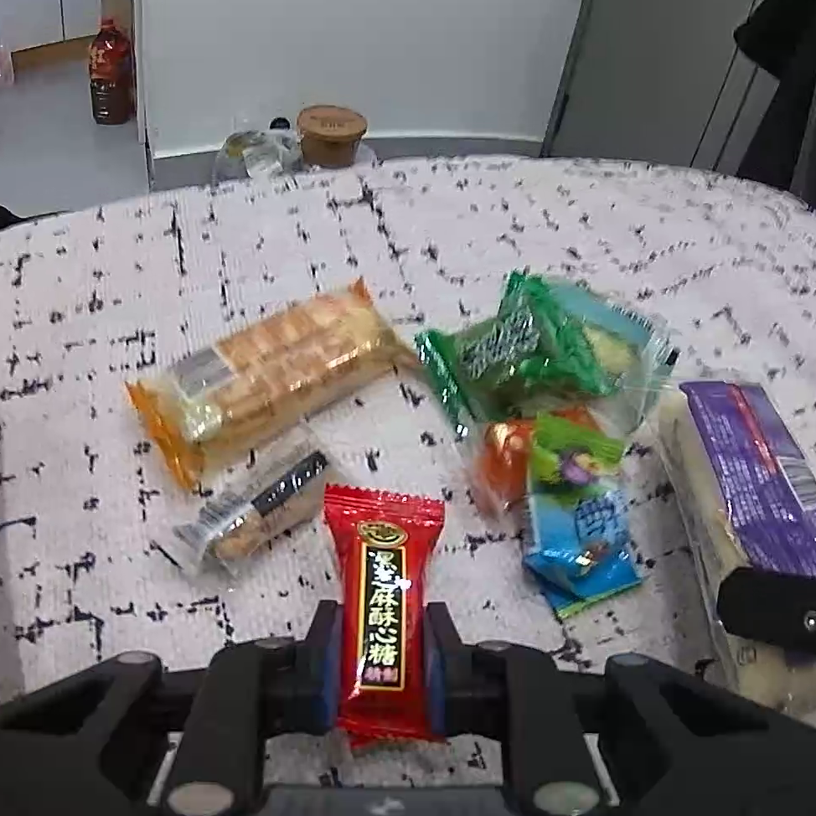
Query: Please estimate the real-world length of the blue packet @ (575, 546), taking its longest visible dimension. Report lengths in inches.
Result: around 2.1 inches
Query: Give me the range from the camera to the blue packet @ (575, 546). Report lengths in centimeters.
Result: around 18.6 centimeters
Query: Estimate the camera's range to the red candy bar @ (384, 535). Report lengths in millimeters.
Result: around 157 millimeters
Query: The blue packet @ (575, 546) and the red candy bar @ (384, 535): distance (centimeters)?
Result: around 6.6 centimeters
